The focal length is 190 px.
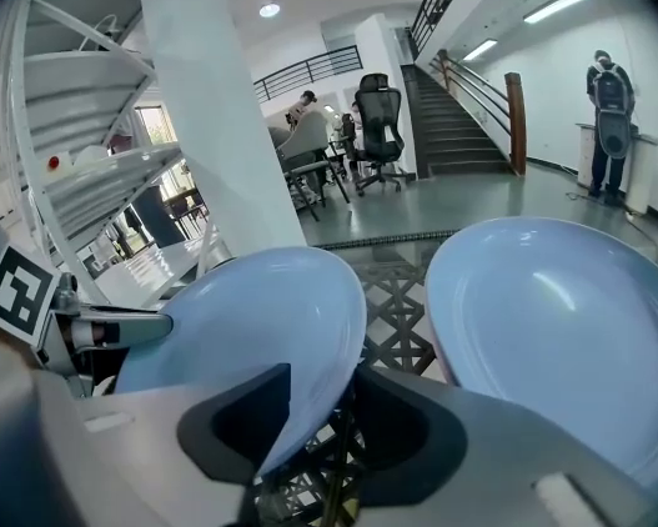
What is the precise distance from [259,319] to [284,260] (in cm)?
6.6

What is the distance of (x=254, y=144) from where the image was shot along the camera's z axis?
1.859ft

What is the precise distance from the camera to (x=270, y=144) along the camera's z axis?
0.63 meters

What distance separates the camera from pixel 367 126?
1562 millimetres

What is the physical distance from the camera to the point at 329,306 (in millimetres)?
128

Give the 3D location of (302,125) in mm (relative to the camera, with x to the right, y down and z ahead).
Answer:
(-169, -934, 1118)

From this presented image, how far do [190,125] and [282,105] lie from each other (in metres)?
6.04

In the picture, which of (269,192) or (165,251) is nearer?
(269,192)

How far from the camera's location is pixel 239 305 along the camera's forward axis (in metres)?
0.20

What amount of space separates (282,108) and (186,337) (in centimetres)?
660.3

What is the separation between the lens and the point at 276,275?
158 millimetres

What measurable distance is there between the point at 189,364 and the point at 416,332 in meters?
0.21

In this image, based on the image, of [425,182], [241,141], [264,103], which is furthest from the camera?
[264,103]

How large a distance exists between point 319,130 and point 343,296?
1398 millimetres

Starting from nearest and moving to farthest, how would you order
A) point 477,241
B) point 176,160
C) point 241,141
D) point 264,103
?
point 477,241 < point 241,141 < point 176,160 < point 264,103

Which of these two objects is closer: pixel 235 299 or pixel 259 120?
pixel 235 299

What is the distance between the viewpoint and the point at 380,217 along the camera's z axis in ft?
4.42

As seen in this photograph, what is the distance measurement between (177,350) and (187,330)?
2.7 cm

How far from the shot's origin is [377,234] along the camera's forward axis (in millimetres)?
1141

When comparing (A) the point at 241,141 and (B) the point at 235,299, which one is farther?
(A) the point at 241,141

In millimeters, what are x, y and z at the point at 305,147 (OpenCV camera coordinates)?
(-158, -803, 1198)

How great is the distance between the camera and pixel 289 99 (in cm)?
449.0

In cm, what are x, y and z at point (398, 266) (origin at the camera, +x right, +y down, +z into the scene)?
(8.3, 0.3, 21.7)
